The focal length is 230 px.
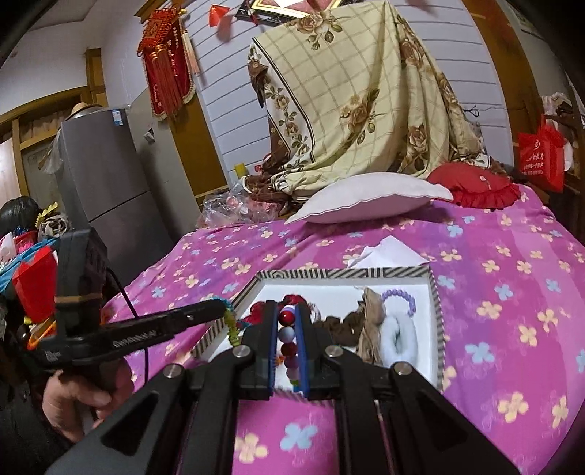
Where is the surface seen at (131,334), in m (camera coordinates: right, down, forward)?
(-0.099, 0.056, 0.115)

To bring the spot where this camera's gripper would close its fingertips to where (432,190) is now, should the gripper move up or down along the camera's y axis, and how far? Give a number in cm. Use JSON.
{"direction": "up", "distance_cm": 17.7}

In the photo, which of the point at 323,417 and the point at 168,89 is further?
the point at 168,89

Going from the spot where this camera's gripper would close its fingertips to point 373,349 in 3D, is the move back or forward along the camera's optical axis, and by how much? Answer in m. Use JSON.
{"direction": "forward", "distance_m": 0.086}

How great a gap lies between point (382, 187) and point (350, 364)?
0.51 meters

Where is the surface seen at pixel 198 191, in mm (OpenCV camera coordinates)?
(-602, -423, 1497)

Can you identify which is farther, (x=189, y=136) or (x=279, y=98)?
(x=189, y=136)

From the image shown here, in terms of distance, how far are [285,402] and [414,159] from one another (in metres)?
0.96

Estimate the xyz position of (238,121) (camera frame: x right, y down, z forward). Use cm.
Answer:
(-26.0, -76.5, 115.7)

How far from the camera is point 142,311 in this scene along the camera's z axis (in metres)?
0.52

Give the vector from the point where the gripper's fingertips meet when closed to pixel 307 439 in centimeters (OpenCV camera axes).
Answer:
(2.5, 16.3, 4.2)

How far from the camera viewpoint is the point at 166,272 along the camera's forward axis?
2.359ft

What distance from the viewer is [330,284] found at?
393mm

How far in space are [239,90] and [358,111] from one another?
28.44 inches

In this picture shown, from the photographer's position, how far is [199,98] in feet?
3.71

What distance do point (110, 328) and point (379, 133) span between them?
95.3cm

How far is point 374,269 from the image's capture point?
0.34m

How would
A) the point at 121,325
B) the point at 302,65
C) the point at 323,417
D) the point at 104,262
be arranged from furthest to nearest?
the point at 302,65, the point at 323,417, the point at 104,262, the point at 121,325

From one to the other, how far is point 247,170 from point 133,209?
2.687 feet

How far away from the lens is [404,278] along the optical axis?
325mm

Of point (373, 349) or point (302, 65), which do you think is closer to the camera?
point (373, 349)

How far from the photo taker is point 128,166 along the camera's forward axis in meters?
1.19

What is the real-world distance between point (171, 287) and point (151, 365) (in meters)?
0.28

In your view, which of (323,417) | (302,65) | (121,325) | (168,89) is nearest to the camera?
(121,325)

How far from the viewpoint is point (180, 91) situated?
109.9cm

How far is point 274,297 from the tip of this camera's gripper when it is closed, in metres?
0.30

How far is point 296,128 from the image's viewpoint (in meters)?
0.98
